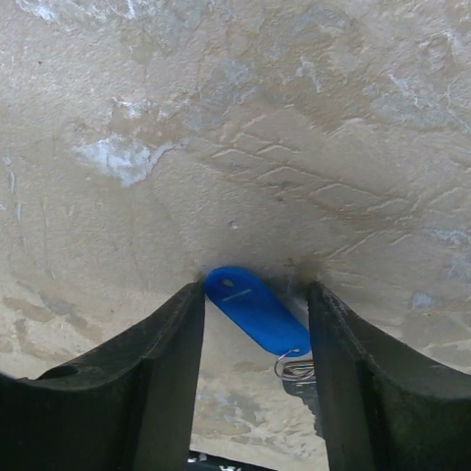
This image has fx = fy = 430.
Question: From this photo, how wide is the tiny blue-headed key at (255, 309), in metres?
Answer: 0.018 m

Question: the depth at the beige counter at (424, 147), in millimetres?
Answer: 121 mm

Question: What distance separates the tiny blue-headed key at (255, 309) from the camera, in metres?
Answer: 0.151 m

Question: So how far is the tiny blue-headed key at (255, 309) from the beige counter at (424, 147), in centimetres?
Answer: 7.6 cm

